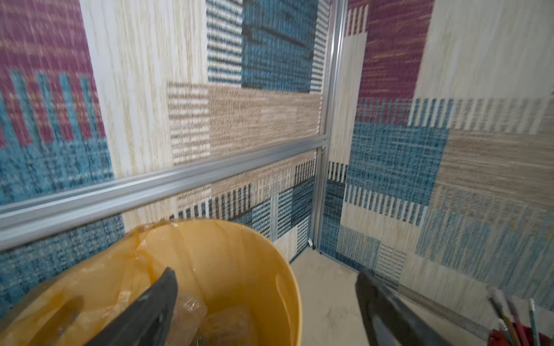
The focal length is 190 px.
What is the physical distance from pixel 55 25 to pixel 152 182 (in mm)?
166

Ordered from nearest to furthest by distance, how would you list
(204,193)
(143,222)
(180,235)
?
1. (143,222)
2. (180,235)
3. (204,193)

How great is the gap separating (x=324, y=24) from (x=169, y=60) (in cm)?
45.2

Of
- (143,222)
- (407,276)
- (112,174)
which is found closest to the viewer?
(112,174)

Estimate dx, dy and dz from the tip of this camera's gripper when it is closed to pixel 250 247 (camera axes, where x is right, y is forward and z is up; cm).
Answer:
(-2.3, 20.6, -6.5)

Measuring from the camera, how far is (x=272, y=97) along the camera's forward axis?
0.429 meters

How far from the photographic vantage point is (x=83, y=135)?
0.214 meters

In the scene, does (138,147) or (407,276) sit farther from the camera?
(407,276)

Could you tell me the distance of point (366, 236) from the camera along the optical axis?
0.633 meters

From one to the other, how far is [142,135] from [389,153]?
1.896 feet

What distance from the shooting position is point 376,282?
0.080 meters

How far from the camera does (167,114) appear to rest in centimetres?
27.3

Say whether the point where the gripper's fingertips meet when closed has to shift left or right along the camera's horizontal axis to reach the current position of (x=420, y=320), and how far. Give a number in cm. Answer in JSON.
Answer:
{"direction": "right", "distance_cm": 5.1}

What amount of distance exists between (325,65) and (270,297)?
22.29 inches

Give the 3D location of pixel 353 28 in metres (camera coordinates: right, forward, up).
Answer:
(0.242, 0.532, 0.357)

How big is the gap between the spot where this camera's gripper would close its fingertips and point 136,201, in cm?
21.4

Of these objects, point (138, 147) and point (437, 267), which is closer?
point (138, 147)

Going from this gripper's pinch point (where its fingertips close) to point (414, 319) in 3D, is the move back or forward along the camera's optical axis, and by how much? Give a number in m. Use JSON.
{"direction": "back", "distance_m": 0.031}

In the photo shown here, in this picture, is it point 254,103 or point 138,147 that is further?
point 254,103

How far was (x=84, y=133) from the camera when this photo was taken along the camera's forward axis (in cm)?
21.4

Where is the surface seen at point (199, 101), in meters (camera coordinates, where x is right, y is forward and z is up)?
(-0.105, 0.304, 0.097)

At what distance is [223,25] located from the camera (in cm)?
30.2

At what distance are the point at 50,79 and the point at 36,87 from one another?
13 mm

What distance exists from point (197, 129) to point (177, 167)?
6.6 centimetres

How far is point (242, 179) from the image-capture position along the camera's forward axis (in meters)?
0.422

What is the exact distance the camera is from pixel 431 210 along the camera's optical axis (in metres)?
0.502

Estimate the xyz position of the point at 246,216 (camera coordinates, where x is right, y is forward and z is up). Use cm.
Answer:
(-4.6, 46.3, -11.1)
